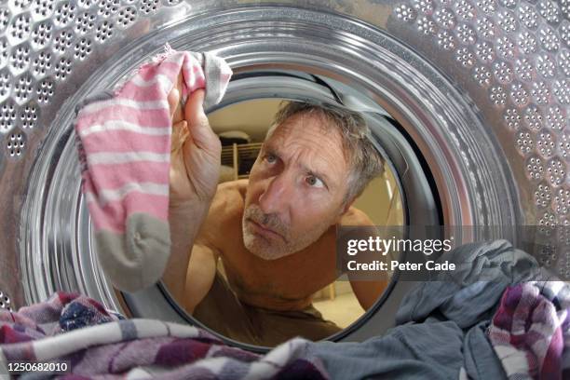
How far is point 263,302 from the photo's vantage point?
955 mm

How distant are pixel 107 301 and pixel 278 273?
9.0 inches

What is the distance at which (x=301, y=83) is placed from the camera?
953mm

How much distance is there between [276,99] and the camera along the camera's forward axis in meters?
0.95

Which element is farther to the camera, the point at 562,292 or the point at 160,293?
the point at 160,293

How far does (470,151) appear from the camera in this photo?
36.9 inches

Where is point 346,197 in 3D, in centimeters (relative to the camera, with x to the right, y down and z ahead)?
(8, 1, 94)

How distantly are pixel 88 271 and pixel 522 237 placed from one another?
555 mm

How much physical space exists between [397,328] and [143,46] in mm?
455

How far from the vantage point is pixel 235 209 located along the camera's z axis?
919 millimetres

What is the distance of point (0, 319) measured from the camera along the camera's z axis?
0.67 meters

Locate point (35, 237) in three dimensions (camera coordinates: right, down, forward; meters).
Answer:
(-0.30, 0.06, 0.83)

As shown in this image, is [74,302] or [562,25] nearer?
[74,302]

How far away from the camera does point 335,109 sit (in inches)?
37.2

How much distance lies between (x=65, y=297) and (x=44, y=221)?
15 centimetres

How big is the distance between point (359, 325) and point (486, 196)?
243 millimetres

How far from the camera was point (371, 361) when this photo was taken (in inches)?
25.5

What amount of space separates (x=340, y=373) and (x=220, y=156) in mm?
358

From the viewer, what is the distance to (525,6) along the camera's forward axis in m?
0.84

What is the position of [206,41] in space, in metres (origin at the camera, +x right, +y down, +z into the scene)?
(-0.10, -0.19, 0.91)
